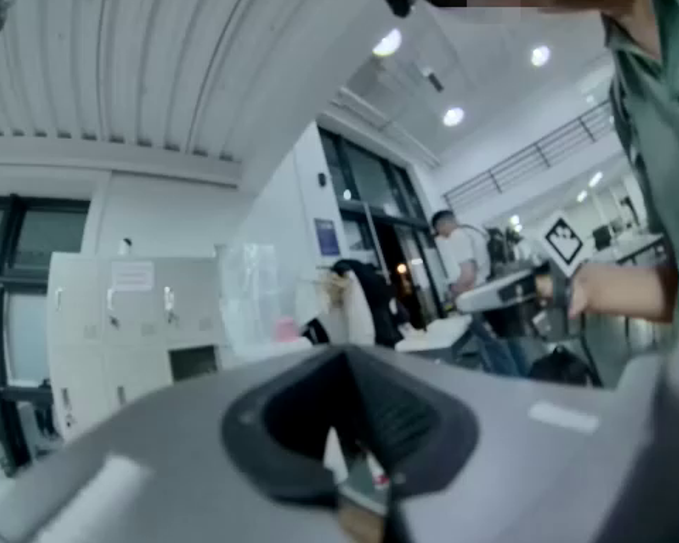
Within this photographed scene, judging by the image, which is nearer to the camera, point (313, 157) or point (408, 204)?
point (313, 157)

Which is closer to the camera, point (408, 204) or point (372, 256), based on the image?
point (372, 256)

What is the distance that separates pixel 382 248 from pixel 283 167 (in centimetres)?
210.6

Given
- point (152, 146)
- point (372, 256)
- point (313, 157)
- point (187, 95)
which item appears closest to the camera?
point (187, 95)

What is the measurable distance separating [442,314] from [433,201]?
123.12 inches

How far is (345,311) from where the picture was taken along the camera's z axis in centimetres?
195.7

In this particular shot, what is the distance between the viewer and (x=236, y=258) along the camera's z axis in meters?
1.303

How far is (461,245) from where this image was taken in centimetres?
128.7

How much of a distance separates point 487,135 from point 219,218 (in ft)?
23.064

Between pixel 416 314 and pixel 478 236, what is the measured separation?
2.604m

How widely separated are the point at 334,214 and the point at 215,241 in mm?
1461

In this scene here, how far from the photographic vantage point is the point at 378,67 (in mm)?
2970

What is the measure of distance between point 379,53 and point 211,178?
3663 mm

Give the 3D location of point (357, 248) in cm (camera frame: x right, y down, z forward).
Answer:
(27.0, -35.4, 321.7)

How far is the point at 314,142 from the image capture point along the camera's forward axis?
2812 mm

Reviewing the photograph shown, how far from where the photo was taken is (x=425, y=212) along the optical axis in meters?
5.247

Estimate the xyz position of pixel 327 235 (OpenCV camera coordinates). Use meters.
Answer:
(-0.138, -0.410, 2.393)

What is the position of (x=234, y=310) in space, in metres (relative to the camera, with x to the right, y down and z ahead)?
(-0.627, 0.244, 1.207)

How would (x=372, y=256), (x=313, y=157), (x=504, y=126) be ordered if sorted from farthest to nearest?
(x=504, y=126)
(x=372, y=256)
(x=313, y=157)

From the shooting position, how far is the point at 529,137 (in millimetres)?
3786

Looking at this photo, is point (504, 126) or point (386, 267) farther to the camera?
point (504, 126)

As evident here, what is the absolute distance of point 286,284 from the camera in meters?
1.879

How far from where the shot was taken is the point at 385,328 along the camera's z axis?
194.7 centimetres
